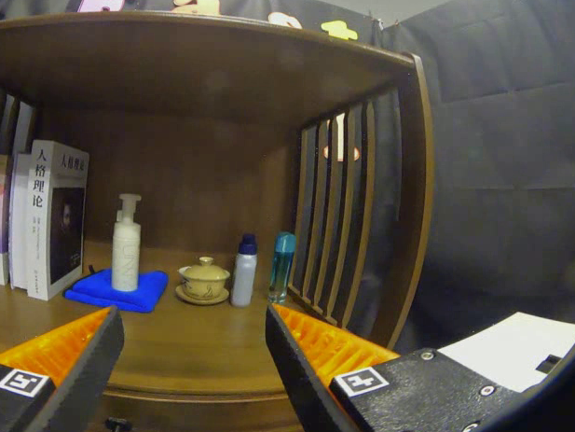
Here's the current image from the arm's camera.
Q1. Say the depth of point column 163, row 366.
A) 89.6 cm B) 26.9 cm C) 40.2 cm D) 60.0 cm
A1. B

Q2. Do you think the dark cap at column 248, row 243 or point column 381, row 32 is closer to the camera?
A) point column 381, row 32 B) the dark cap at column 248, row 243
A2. B

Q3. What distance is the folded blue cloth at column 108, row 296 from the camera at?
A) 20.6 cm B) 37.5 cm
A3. B

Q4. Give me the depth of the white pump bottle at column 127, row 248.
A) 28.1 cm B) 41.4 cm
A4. B

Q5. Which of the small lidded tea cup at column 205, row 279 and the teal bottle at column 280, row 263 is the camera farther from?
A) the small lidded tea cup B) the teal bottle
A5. B

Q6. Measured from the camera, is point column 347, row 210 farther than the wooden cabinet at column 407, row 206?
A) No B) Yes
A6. B

